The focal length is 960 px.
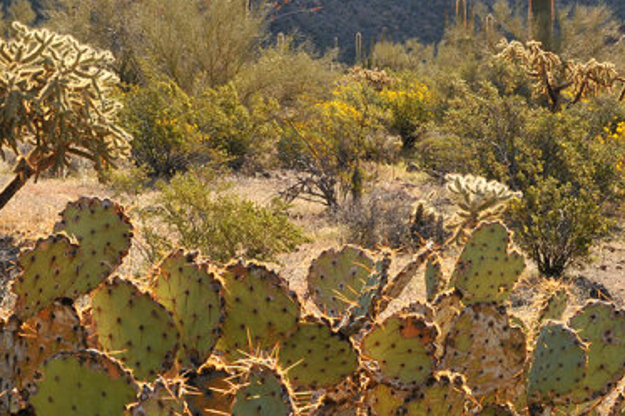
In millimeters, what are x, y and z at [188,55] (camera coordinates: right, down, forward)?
(-2837, -3436, 21981)

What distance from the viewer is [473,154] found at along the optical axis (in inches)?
497

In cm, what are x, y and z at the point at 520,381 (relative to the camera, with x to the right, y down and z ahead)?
(65, 55, 307)

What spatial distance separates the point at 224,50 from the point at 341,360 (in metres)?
20.2

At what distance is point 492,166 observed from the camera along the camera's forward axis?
1228cm

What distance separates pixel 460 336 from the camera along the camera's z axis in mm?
2874

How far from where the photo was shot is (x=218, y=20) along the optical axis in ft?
72.9

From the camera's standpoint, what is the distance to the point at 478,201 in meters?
4.10

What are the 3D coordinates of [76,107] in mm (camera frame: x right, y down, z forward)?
(-2373, -1010, 9578)

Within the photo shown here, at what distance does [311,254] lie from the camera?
33.3 ft

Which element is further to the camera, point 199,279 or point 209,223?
point 209,223

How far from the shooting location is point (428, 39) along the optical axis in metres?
59.0

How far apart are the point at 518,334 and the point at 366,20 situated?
5891cm

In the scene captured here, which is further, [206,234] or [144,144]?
[144,144]

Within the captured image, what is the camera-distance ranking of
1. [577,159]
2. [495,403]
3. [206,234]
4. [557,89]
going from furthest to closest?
[557,89] > [577,159] > [206,234] > [495,403]

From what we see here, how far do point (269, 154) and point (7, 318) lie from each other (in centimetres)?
1483

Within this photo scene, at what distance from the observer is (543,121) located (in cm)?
1207

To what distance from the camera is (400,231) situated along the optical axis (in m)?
11.6

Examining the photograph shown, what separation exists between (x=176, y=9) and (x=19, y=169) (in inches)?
556

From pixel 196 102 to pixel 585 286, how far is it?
9.06m

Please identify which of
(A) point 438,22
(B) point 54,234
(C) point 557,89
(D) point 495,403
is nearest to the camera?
(B) point 54,234

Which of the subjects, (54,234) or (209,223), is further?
(209,223)

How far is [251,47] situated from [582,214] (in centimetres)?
1456
